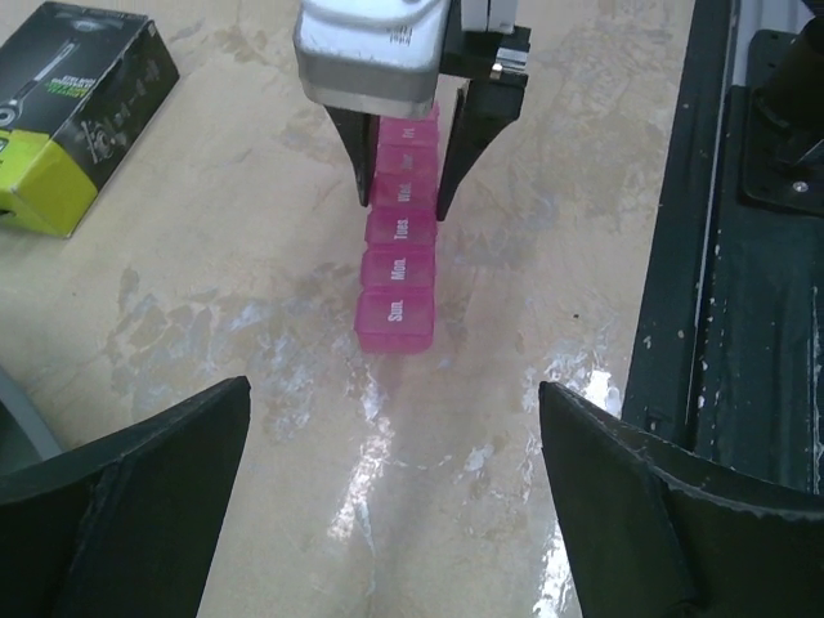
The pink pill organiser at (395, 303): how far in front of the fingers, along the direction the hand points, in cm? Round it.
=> Looking down the gripper's axis, the fingertips are behind the pink pill organiser at (395, 303) by 9 cm.
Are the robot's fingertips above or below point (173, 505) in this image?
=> The robot's fingertips appear above point (173, 505) in the image.
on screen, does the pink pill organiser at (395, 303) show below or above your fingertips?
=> The pink pill organiser at (395, 303) appears above the fingertips in the picture.
